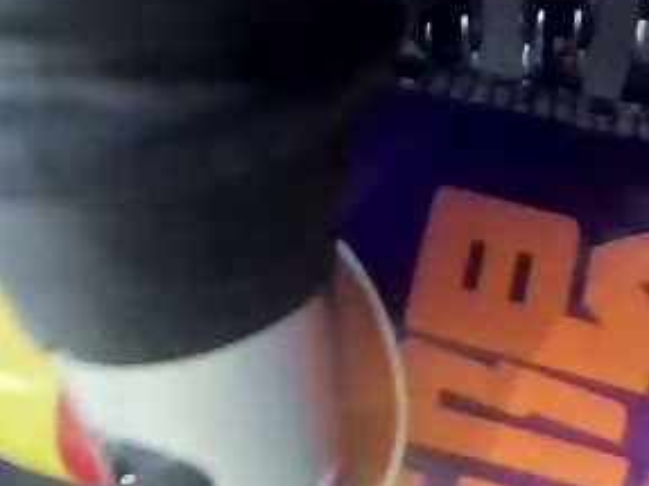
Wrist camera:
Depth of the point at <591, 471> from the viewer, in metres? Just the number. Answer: 0.09
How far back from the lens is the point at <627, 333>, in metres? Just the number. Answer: 0.08
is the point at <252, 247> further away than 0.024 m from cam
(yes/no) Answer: yes
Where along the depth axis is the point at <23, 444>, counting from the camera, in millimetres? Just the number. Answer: 105
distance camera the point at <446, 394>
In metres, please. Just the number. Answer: 0.09
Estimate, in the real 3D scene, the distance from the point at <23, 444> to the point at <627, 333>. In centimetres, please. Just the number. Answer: 8
